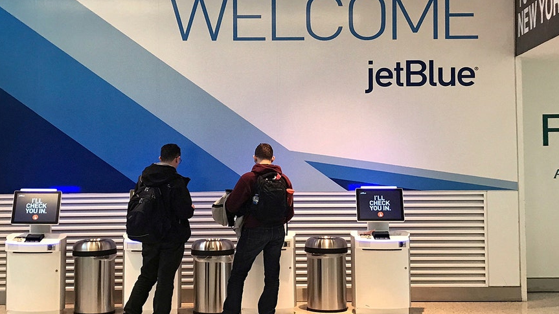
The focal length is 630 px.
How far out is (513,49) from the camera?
21.6ft

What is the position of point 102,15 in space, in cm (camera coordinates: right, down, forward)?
(-187, -149, 662)

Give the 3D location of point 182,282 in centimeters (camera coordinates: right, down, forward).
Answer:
(-102, 132, 658)

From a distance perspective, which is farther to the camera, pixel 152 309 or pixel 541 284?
pixel 541 284

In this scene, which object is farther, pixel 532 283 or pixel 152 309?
pixel 532 283

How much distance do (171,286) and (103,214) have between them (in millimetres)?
1704

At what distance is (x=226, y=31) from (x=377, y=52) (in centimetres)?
161

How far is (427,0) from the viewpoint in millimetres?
6614

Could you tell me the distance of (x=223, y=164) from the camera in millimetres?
6591

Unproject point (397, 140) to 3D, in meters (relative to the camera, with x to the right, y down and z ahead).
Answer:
(1.25, -0.18, 6.59)

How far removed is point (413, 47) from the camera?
6601mm

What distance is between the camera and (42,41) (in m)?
6.62

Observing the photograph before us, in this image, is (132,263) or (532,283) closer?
(132,263)

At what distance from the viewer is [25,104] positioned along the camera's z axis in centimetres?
661

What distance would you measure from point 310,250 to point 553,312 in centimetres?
244

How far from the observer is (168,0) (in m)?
6.64

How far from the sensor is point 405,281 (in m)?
5.95

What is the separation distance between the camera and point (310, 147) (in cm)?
660

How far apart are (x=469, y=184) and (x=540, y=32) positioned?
67.1 inches

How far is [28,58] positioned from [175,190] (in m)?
2.65

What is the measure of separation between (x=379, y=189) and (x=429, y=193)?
73 cm
